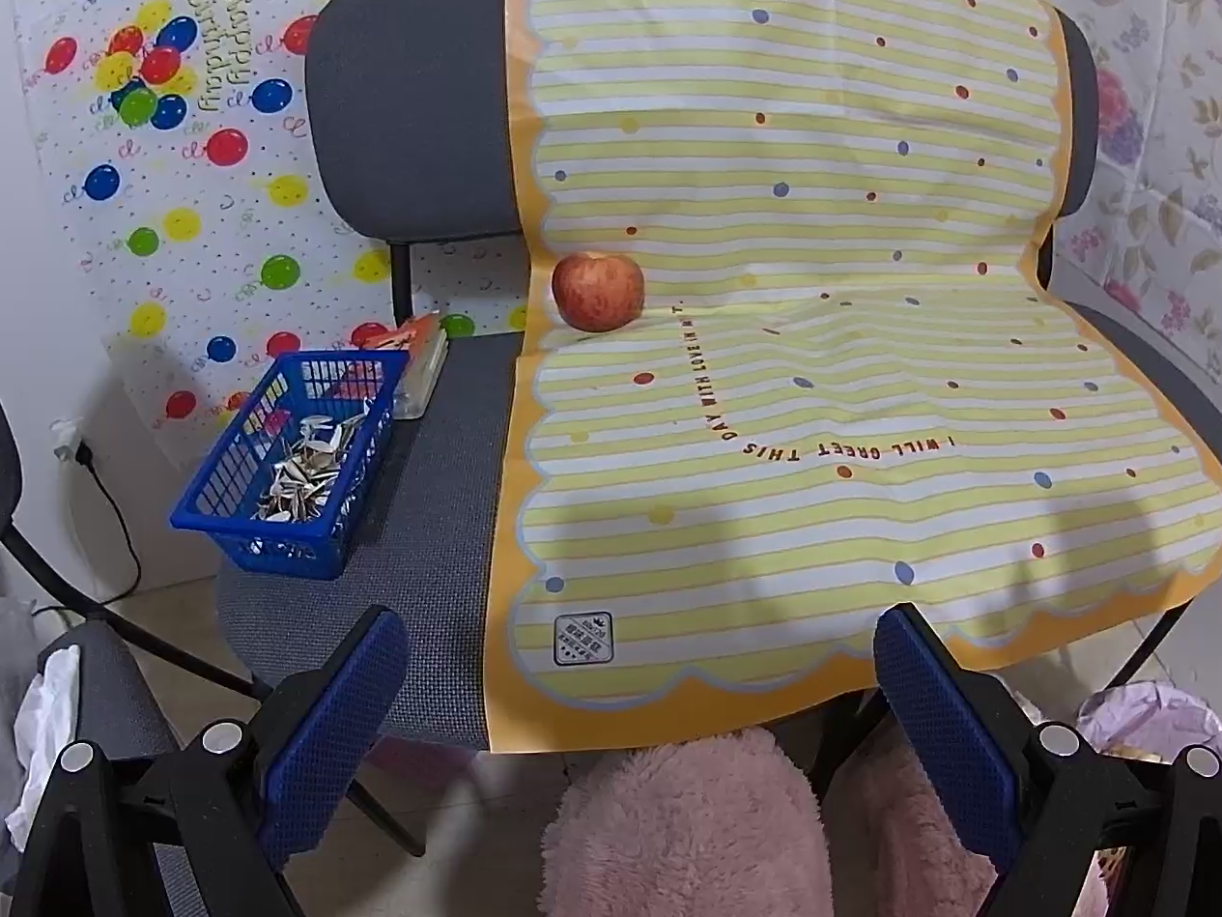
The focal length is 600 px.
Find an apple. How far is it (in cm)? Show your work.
Position in the image: (599, 290)
Endpoints: (551, 292), (645, 292)
Size in the image = 645 - 551 = 94 px
True size ≈ 8.0 cm
Distance from the camera = focal length · true size / size in the image = 600 · 8.0 / 94 = 51.1 cm
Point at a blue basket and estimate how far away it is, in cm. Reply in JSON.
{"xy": [295, 467], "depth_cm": 34.3}
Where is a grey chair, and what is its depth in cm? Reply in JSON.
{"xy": [411, 109], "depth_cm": 42.3}
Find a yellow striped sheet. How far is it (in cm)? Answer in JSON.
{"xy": [787, 331], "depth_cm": 49.6}
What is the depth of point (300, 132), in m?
0.482
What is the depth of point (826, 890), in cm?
22.3
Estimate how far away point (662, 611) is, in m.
0.292
